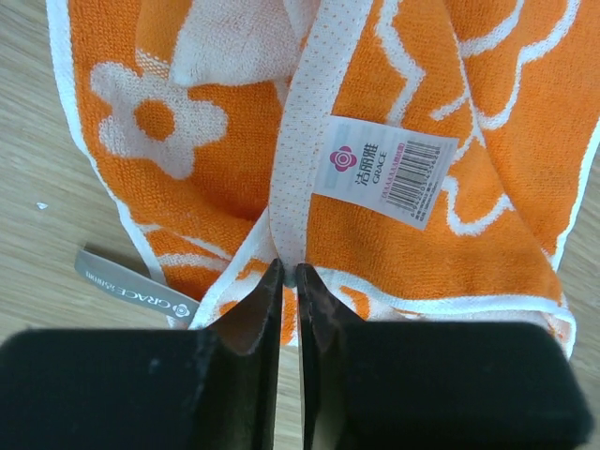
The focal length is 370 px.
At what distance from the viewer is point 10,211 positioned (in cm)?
14.9

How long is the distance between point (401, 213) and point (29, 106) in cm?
15.1

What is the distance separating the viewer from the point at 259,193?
163 mm

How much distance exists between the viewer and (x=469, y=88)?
15.9cm

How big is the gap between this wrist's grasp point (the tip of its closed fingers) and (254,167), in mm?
48

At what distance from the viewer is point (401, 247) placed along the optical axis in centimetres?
15.5

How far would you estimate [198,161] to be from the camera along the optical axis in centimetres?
15.2

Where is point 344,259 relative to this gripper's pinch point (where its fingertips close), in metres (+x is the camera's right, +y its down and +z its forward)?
(0.022, -0.004, 0.010)

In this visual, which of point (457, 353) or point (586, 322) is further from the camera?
point (586, 322)

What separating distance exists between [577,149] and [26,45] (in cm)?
24.5

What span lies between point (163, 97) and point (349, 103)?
7.2 cm

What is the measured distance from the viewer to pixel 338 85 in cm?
13.3

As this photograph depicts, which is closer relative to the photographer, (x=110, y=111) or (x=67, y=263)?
(x=110, y=111)

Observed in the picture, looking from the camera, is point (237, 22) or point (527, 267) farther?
point (527, 267)

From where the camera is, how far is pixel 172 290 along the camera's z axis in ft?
0.540

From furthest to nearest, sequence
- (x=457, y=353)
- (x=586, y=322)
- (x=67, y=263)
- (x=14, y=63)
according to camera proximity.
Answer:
(x=586, y=322) > (x=67, y=263) > (x=14, y=63) > (x=457, y=353)

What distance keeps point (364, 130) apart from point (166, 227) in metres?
0.088

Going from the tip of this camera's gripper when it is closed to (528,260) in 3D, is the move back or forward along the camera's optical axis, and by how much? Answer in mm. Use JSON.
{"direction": "forward", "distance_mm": 24}

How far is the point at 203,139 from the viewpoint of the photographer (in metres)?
0.150

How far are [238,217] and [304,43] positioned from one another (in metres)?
0.075

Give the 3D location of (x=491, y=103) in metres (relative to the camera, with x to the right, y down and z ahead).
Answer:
(0.084, -0.054, 0.161)

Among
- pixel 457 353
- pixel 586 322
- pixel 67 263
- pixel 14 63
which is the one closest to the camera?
pixel 457 353

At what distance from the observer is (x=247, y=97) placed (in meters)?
0.148

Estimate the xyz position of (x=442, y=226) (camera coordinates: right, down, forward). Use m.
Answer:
(0.063, 0.000, 0.162)

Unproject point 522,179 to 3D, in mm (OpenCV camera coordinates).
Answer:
(108, -23, 178)

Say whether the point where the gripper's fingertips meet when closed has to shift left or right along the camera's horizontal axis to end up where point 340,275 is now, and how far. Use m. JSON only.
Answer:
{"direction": "right", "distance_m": 0.021}
